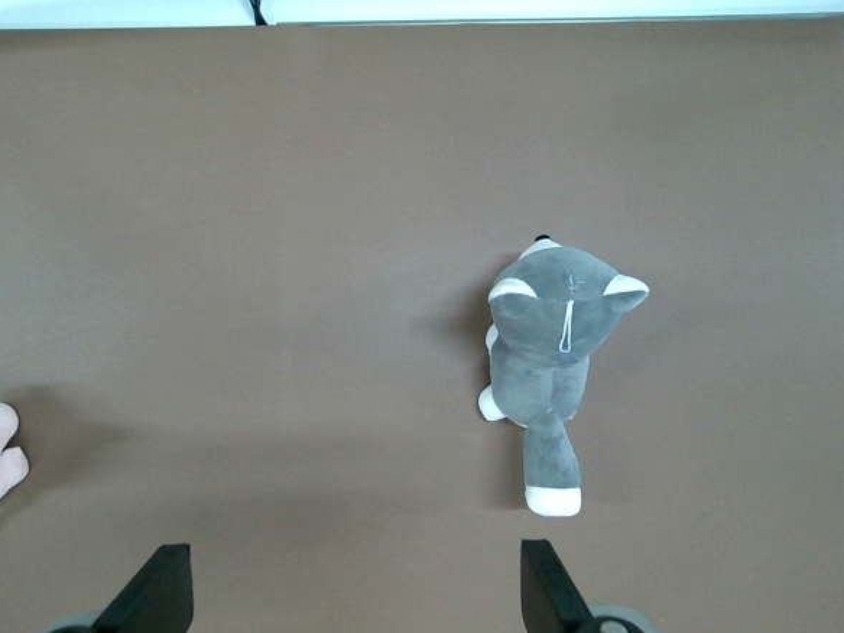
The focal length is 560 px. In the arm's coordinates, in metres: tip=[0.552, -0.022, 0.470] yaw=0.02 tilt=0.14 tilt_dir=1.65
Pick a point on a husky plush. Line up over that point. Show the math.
Husky plush: at (558, 299)
Where the gripper would land: (384, 408)
Offset right in the image ≈ 0.156 m
Offset up in the image ≈ 0.105 m
Image right, in the arm's axes = (cos(yaw), sin(yaw)) = (cos(0.02), sin(0.02)) = (1.000, 0.020)
Image up, in the arm's axes = (-sin(yaw), cos(yaw)) = (-0.020, 1.000)
Move = offset right × image right + offset up × image up = 0.156 × (1.000, 0.020) + 0.105 × (-0.020, 1.000) = (0.154, 0.108) m
Target = tip + move = (0.552, -0.022) + (0.154, 0.108) = (0.706, 0.086) m
Length of the move = √(0.154² + 0.108²) = 0.188 m
Lined up before moving (within 0.02 m)? 0.188 ≥ 0.02, so no
